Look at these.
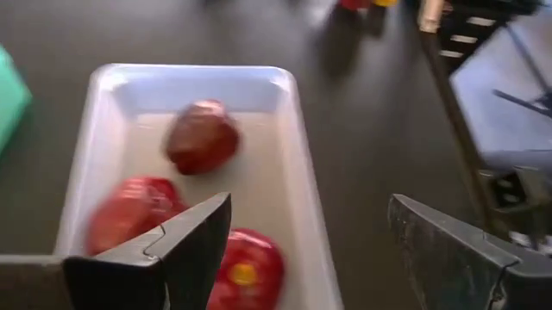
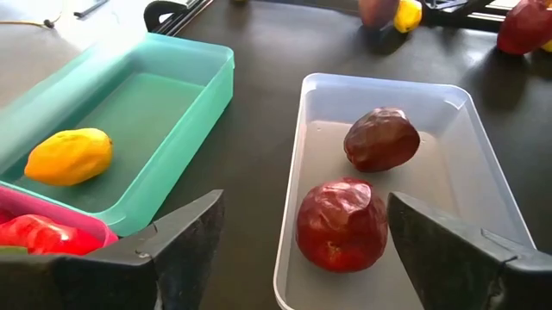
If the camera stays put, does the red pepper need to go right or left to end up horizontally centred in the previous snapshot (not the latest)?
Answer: Right
